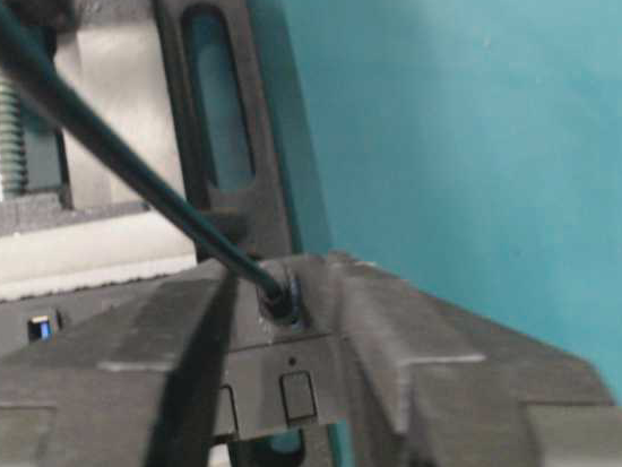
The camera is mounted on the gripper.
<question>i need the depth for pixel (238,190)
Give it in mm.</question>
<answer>245 millimetres</answer>
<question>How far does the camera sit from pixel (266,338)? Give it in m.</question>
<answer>0.190 metres</answer>
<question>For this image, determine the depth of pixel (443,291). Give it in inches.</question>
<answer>10.0 inches</answer>
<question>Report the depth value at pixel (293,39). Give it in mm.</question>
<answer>269 millimetres</answer>
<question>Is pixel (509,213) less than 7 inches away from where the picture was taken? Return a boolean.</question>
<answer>false</answer>
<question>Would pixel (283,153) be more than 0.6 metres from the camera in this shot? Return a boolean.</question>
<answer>false</answer>
